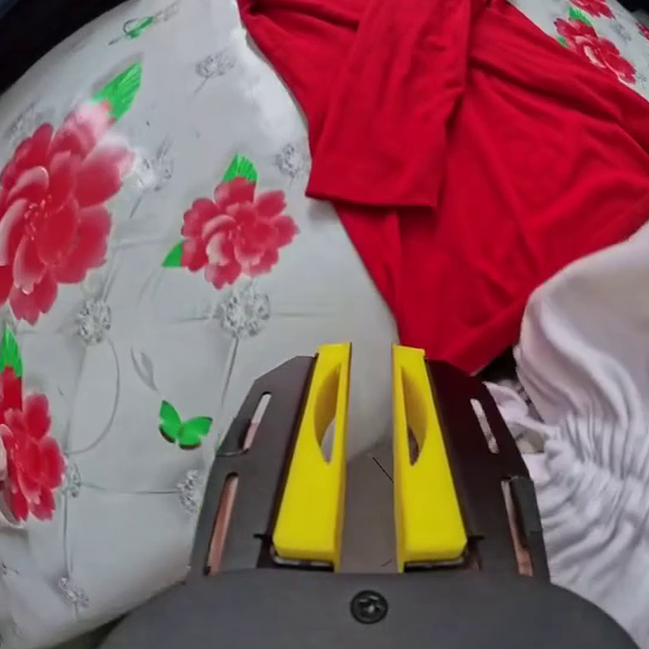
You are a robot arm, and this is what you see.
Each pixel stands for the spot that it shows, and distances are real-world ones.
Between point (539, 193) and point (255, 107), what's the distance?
23.0 centimetres

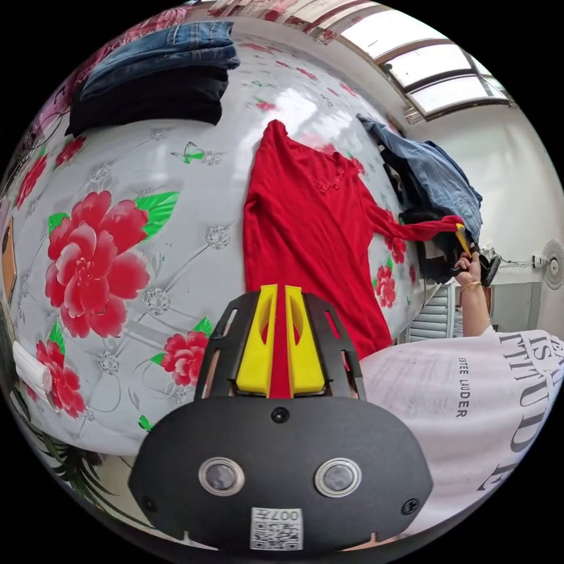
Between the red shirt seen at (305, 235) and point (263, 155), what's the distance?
16.6 centimetres

